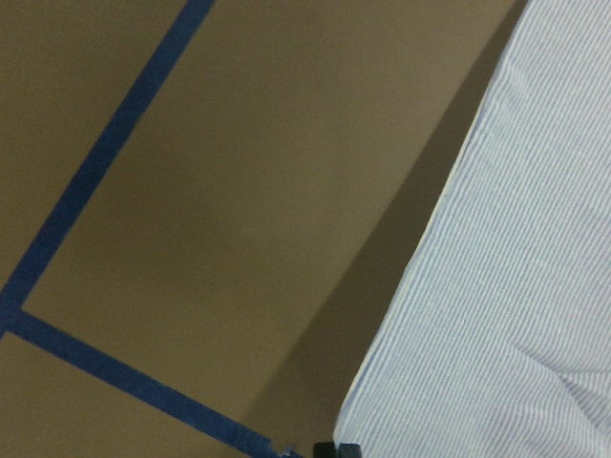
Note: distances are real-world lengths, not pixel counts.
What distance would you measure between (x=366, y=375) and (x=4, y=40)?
8.12 inches

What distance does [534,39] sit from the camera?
21.0 cm

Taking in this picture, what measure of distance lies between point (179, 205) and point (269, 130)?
5.1 centimetres

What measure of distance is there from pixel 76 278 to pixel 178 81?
9.2 centimetres

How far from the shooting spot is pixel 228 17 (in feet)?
0.631

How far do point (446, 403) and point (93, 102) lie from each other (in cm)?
19.9

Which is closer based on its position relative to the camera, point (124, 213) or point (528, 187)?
point (124, 213)

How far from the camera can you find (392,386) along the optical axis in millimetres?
195

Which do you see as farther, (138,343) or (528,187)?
(528,187)

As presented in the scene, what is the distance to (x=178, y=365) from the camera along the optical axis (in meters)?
0.184

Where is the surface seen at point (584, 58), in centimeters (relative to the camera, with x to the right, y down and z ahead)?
(13.4, -8.3, 21.3)

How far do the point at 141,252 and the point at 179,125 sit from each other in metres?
0.056

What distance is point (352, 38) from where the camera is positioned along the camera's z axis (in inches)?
7.86

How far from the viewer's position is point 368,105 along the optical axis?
20.0 cm

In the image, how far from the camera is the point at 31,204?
179 mm

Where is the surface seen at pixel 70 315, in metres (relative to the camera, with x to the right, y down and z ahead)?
(-0.095, 0.034, 0.179)

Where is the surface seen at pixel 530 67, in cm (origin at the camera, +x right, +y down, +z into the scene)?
(10.6, -7.8, 20.9)

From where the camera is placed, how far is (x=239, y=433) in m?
0.187

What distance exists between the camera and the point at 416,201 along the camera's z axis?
201 mm
